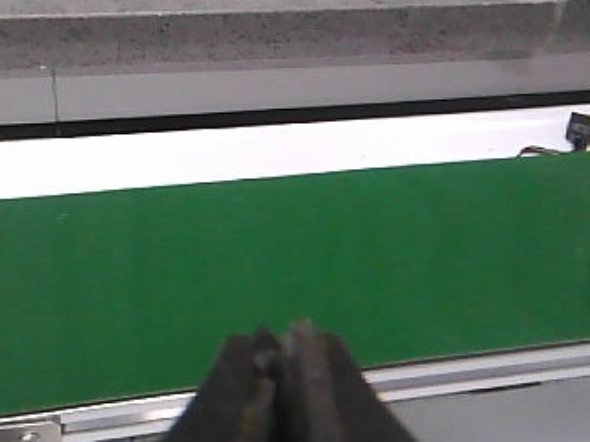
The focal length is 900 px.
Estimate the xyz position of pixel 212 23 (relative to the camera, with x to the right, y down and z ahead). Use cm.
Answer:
(-5.7, -13.7, 61.8)

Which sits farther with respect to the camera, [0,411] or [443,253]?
[443,253]

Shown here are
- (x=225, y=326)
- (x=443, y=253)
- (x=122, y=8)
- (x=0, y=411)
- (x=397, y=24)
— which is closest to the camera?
(x=0, y=411)

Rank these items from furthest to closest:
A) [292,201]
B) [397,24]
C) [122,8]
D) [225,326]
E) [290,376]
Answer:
[397,24]
[122,8]
[292,201]
[225,326]
[290,376]

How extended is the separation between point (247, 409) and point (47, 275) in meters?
0.344

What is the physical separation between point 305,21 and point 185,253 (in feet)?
0.834

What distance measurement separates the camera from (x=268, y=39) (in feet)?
2.082

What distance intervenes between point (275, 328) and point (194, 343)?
37mm

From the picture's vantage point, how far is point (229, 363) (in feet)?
0.358

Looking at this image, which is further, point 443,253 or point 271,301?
point 443,253

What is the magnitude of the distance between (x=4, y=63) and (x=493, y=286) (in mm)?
364

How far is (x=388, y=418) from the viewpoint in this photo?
0.309 feet

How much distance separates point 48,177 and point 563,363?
0.359 meters

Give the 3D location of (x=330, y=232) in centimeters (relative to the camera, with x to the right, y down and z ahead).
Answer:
(1.8, 0.6, 46.2)

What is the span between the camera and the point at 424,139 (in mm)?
678

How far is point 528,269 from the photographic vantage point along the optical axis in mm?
443

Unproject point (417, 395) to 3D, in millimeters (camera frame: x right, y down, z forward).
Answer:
(54, 76, 401)

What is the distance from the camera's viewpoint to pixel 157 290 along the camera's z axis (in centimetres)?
41.9

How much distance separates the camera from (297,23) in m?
0.632

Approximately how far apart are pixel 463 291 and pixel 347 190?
9.6cm

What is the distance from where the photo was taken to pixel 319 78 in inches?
26.69

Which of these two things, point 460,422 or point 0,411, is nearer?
point 0,411

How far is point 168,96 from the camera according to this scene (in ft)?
2.164
